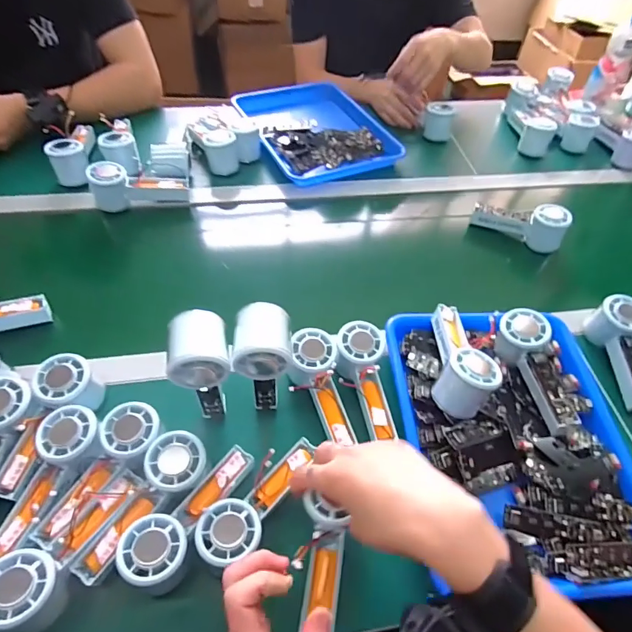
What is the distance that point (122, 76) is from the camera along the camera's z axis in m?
0.898

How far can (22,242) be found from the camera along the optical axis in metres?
1.093

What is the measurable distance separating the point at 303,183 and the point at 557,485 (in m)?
0.625

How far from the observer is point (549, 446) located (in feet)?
1.598

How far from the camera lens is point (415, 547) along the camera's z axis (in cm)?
28.8

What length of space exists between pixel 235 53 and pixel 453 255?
7.226 feet

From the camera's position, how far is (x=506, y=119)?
3.380 feet

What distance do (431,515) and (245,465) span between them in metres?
0.228

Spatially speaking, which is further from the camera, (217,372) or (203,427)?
(203,427)

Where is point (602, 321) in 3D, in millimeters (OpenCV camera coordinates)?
(399, 9, 600)

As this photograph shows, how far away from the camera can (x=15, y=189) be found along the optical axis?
87.0 centimetres

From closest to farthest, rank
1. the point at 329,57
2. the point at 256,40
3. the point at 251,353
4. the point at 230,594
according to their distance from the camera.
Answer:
the point at 230,594, the point at 251,353, the point at 329,57, the point at 256,40

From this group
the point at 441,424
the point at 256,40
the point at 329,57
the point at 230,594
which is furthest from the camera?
the point at 256,40

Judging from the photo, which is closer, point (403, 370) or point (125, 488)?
point (125, 488)

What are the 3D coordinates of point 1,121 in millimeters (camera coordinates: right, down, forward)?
(-545, -335, 786)

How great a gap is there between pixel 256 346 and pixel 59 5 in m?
0.928

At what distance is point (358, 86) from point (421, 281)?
46.3cm

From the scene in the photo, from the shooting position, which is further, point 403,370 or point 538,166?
point 538,166

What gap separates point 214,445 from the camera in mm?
488

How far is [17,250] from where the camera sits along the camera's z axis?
3.600ft

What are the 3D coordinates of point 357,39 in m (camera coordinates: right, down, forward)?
(0.106, -0.692, 1.132)

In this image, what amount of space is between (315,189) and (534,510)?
0.629 m

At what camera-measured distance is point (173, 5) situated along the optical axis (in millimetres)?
2222
